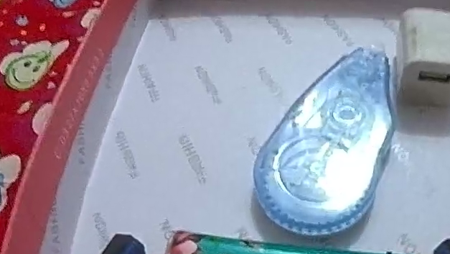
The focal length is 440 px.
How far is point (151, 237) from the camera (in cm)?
14.3
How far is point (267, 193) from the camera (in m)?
0.14
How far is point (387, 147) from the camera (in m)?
0.15
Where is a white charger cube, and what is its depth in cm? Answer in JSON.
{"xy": [430, 53], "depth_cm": 15.2}
